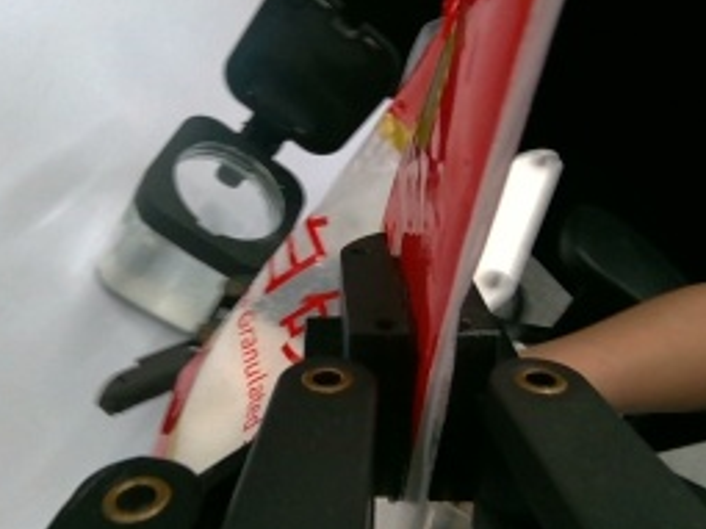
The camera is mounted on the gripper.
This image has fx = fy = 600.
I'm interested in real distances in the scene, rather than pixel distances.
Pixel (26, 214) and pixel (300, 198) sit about 0.144 meters from each other.
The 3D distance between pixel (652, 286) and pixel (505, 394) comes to 0.466 meters.
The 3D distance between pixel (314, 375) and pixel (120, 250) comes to 0.263 meters.
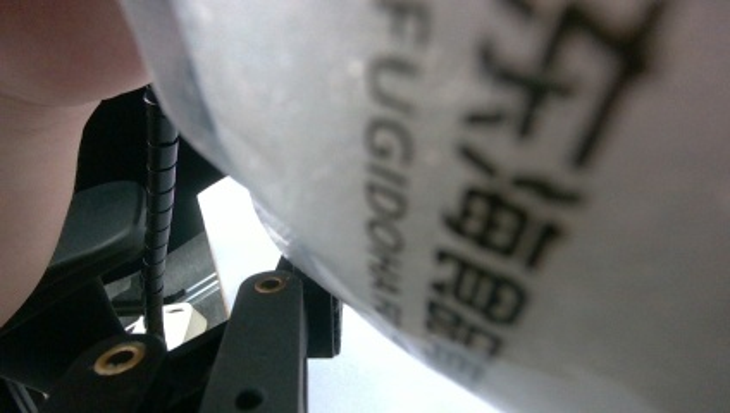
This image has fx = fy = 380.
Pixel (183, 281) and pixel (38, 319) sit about 1.118 meters from each other.
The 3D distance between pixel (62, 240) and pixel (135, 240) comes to 0.046 meters.
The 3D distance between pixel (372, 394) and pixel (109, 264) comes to 0.172 meters.
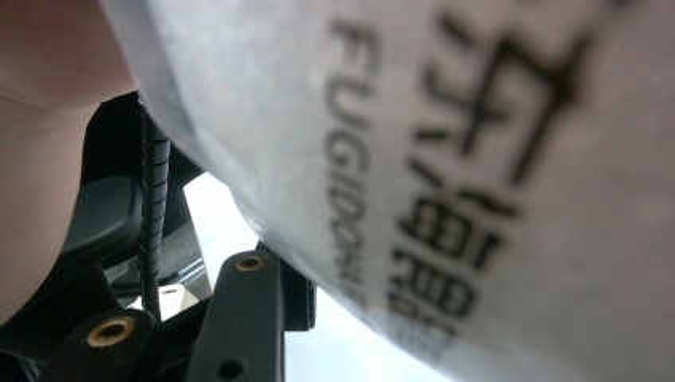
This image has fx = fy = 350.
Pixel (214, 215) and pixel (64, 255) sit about 0.141 meters from each other.
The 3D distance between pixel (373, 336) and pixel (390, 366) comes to 0.021 meters.
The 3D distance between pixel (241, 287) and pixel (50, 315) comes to 0.254 meters.
